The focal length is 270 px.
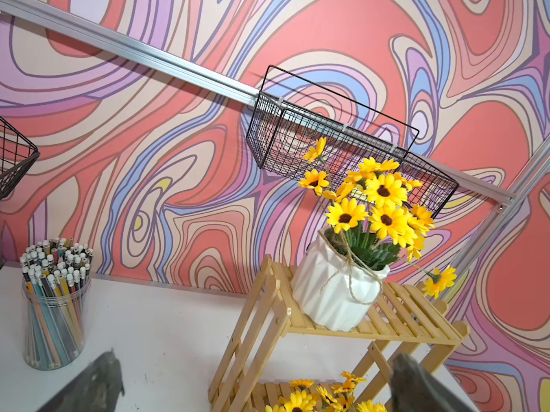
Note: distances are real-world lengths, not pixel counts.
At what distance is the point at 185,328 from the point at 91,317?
0.595ft

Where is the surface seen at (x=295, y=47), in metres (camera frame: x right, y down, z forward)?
(0.035, -0.281, 0.532)

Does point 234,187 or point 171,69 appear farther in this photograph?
point 234,187

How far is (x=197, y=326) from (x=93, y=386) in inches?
21.58

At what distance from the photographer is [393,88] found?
0.63 m

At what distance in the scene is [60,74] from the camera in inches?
17.07

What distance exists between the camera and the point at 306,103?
58.3 cm

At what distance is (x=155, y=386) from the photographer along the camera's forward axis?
17.30 inches

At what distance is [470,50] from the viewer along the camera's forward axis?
2.098 feet

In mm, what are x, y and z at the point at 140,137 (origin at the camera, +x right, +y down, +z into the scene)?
(-263, -125, 512)

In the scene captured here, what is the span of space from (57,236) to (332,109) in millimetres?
637

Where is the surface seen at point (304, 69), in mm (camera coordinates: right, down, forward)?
(55, -251, 554)

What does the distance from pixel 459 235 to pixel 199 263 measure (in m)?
0.77

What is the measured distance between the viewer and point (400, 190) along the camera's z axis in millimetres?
272

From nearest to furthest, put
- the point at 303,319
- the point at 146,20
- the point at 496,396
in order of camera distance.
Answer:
the point at 303,319 < the point at 146,20 < the point at 496,396

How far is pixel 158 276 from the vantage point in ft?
2.12

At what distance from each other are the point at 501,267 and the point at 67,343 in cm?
103.9

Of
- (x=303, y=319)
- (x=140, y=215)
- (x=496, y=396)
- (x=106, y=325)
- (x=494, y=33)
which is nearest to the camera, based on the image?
(x=303, y=319)

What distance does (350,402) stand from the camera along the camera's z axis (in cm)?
40.5

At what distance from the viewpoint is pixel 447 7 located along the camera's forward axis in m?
0.59

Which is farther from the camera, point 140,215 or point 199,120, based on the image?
point 140,215

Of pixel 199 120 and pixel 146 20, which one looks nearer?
pixel 146 20

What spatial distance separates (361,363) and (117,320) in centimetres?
49.3
